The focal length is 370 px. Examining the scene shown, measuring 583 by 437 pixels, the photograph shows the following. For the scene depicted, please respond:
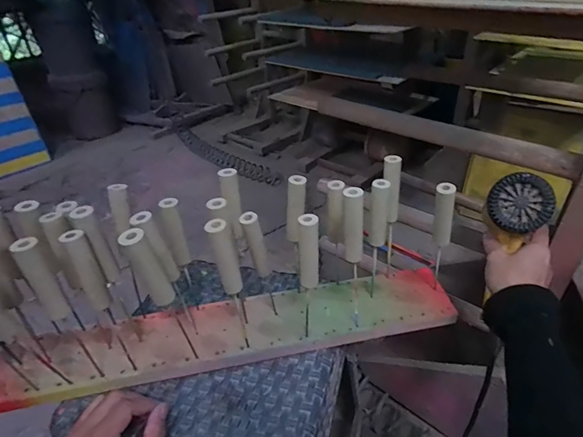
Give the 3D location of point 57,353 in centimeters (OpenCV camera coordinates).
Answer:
(-27.4, 15.9, 46.4)

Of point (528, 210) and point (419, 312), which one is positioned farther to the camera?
point (419, 312)

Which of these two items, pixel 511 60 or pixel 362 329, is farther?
pixel 511 60

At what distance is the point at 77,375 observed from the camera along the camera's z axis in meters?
0.437

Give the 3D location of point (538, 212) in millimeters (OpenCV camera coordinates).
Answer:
(281, -7, 403)

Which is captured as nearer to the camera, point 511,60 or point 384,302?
point 384,302

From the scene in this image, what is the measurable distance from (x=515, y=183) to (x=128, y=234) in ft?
1.338

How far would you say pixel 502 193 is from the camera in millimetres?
422

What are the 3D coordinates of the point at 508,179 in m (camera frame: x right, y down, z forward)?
(0.254, -0.045, 0.419)

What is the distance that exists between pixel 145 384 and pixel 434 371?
542 mm

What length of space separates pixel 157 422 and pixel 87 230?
195mm

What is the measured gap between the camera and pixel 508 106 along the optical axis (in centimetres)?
123.8

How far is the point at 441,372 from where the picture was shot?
705 mm

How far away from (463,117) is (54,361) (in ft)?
4.629

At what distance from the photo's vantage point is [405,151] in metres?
1.742

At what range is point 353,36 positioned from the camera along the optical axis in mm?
1882

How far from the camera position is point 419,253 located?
127.8cm

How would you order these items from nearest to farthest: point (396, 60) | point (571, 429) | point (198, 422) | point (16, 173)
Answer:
point (571, 429) → point (198, 422) → point (396, 60) → point (16, 173)

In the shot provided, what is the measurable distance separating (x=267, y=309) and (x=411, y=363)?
45.0 cm

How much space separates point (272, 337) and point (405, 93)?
4.749ft

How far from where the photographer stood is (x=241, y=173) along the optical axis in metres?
1.858

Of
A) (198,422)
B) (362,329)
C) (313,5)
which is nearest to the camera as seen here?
(198,422)

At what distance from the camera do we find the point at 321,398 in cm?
40.3
